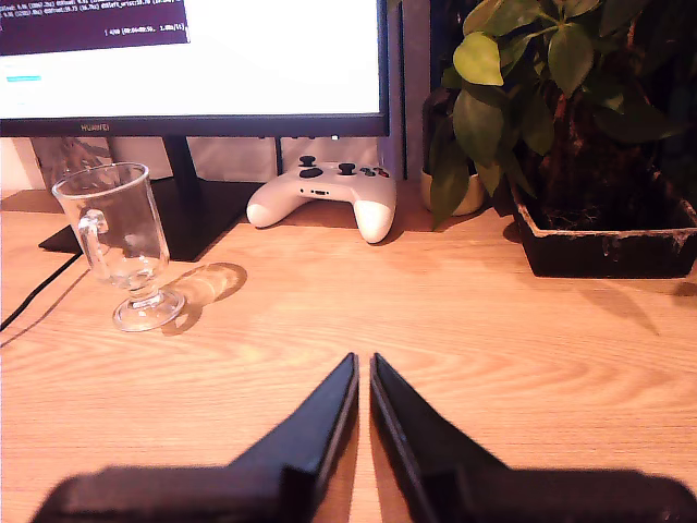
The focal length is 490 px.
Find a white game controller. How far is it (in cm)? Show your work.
Position in the image: (368, 187)
Endpoints: (261, 188), (394, 206)
Apparent span = √((394 - 261)² + (206 - 188)²) = 134 px
Physical span ≈ 14.7 cm
Depth = focal length × physical span / apparent span = 490 × 14.7 / 134 = 53.8 cm
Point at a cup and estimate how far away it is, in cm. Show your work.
Position in the image: (107, 202)
Endpoints: (94, 167), (167, 322)
Apparent span = √((167 - 94)² + (322 - 167)²) = 171 px
Physical span ≈ 12.4 cm
Depth = focal length × physical span / apparent span = 490 × 12.4 / 171 = 35.5 cm
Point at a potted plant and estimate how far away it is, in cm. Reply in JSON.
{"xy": [534, 92], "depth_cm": 43.5}
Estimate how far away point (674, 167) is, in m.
0.45
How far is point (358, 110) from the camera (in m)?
0.41
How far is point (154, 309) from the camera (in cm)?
39.2
